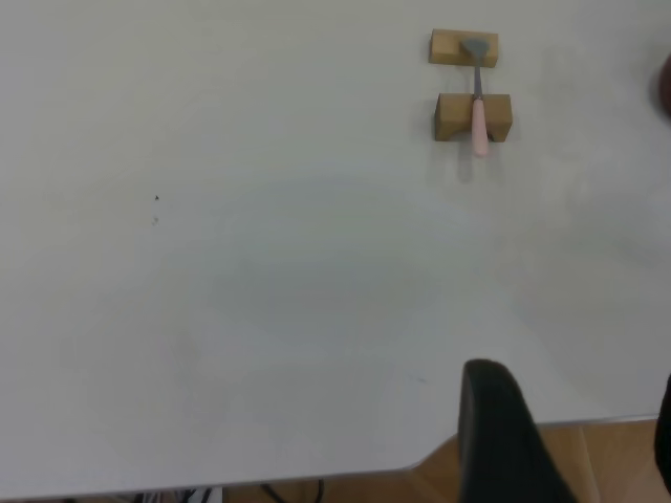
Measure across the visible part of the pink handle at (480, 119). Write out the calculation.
Physical size ≈ 4.6 cm
Opposite edges: (480, 99), (480, 156)
Apparent size = 156 − 99 = 57 px
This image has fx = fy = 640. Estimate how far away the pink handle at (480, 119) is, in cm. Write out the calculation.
Depth = focal length × physical size ÷ apparent size = 640 × 4.6 ÷ 57 = 51.6 cm
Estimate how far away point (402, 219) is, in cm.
51.7
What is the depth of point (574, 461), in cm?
119.3
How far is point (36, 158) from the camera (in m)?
0.545
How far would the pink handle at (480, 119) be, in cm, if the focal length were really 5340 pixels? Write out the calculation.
Depth = focal length × physical size ÷ apparent size = 5340 × 4.6 ÷ 57 = 430.9 cm
